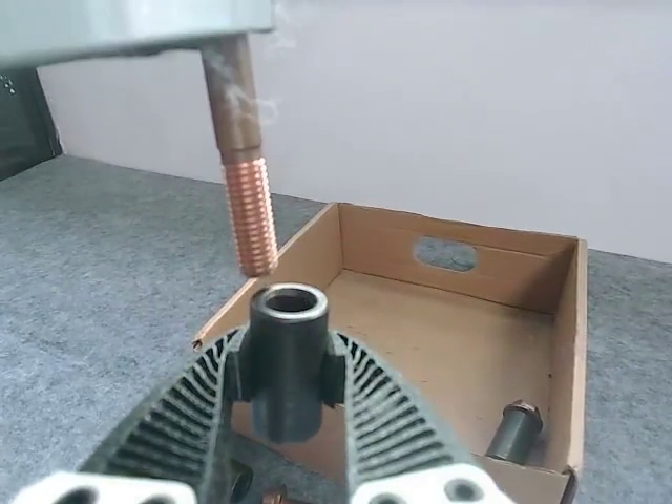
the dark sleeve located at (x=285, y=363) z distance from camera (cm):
10.9
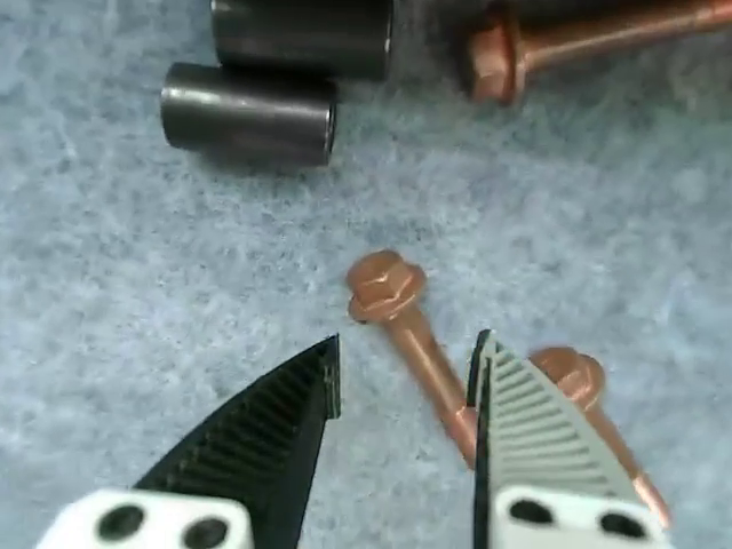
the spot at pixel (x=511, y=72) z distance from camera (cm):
9.6
